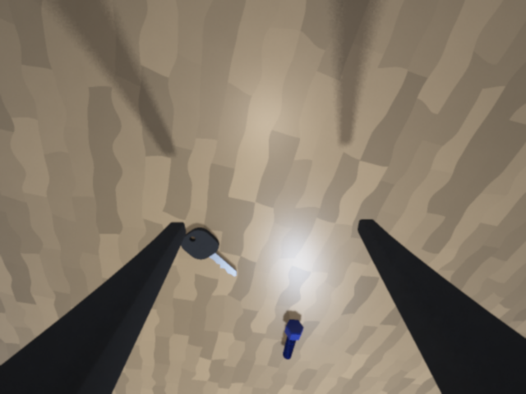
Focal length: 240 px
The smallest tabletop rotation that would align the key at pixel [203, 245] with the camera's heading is 37°.
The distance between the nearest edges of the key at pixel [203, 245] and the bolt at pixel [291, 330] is 63 millimetres.
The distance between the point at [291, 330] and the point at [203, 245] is 99 millimetres.
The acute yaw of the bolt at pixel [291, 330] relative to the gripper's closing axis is 82°.
